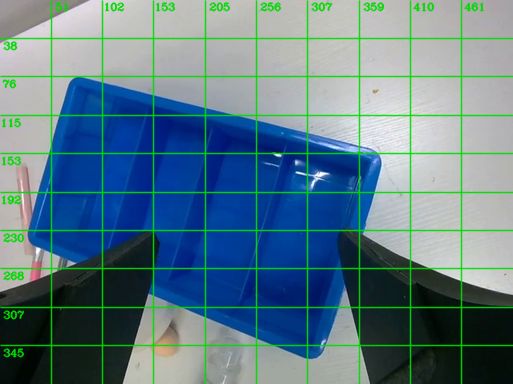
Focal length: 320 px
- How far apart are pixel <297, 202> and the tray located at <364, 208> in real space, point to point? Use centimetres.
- 10.1cm
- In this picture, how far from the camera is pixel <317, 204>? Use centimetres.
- 36.8cm
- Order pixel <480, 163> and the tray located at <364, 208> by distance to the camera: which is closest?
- the tray located at <364, 208>
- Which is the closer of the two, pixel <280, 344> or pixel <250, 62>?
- pixel <280, 344>
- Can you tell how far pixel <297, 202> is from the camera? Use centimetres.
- 37.3cm
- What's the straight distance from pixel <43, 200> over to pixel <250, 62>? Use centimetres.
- 29.3cm
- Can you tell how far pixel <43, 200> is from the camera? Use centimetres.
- 35.6cm
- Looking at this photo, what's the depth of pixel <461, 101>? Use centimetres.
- 34.3cm
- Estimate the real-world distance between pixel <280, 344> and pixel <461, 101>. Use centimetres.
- 32.0cm
